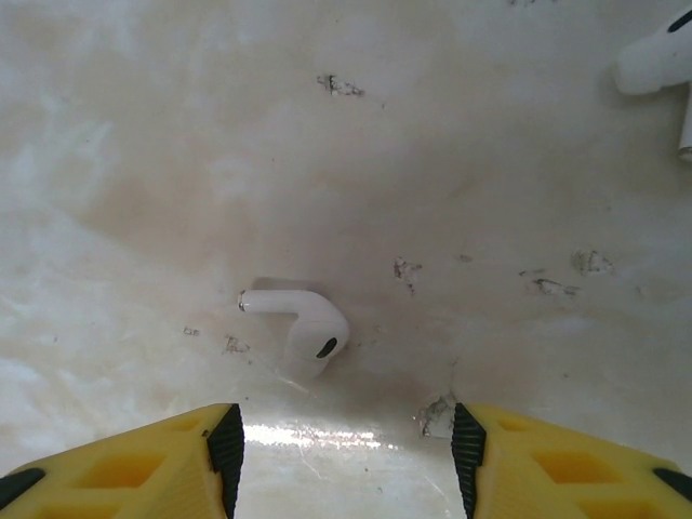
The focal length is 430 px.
How far away does the table @ (487,162) sit from the point where this was shot? (Unit: cm) No need to be exact. Answer in a sentence. The camera sees the table @ (487,162) at a depth of 11 centimeters.
Camera distance of the white earbud @ (305,325)? (Unit: cm) No need to be exact. Answer in a sentence. From the look of it, the white earbud @ (305,325) is 12 centimeters from the camera.
Checking: how far is the point at (514,371) from my camera right now? (Unit: cm) No need to be exact. Answer in a sentence. In camera coordinates, the point at (514,371) has a depth of 11 centimeters.
In terms of depth, which comes first from the camera: the point at (171,150) or the point at (183,479)? Answer in a sentence. Between the point at (171,150) and the point at (183,479), the lens is nearest to the point at (183,479).
Say how far the table @ (487,162) is from the white earbud @ (305,325). (Unit: cm) No need to be exact. Answer in a sentence. Measured point to point, the table @ (487,162) and the white earbud @ (305,325) are 7 centimeters apart.
